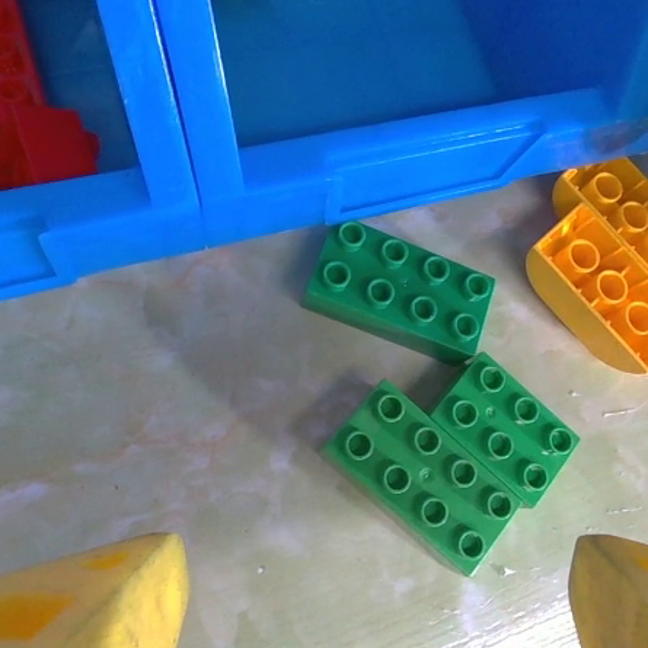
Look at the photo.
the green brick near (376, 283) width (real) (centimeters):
3.5
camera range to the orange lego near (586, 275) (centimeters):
22.0
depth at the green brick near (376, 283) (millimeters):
195
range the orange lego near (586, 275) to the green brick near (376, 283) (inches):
3.4
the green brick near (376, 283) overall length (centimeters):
6.1
